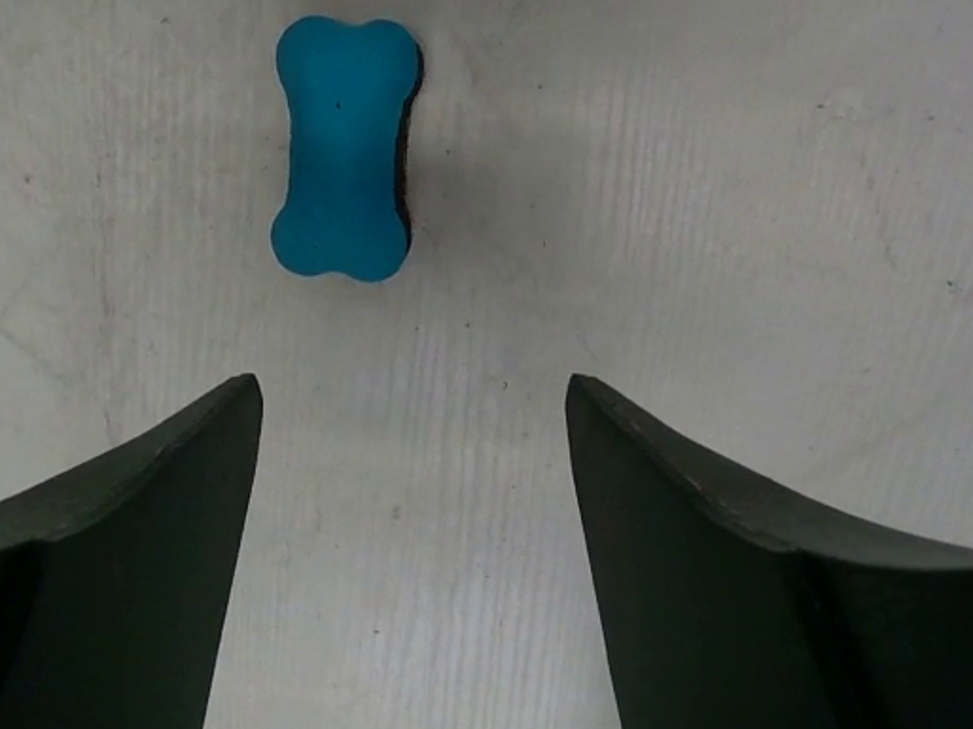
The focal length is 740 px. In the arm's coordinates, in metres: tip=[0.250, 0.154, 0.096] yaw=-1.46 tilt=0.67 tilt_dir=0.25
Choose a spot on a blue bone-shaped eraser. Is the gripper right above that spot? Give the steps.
Blue bone-shaped eraser: at (349, 78)
Spot straight below the gripper: (444, 307)
Offset right in the image ≈ -0.025 m
Offset up in the image ≈ 0.068 m
Image right, in the arm's axes = (cos(yaw), sin(yaw)) = (cos(-1.46), sin(-1.46)) = (0.111, -0.994)
Image up, in the arm's axes = (-sin(yaw), cos(yaw)) = (0.994, 0.111)
Move = offset right · image right + offset up · image up = -0.025 · (0.111, -0.994) + 0.068 · (0.994, 0.111) = (0.065, 0.032) m
Target = tip + move = (0.250, 0.154) + (0.065, 0.032) = (0.315, 0.186) m
Distance to move = √(0.065² + 0.032²) = 0.072 m
Lined up (within 0.02 m)? 0.072 ≥ 0.02, so no
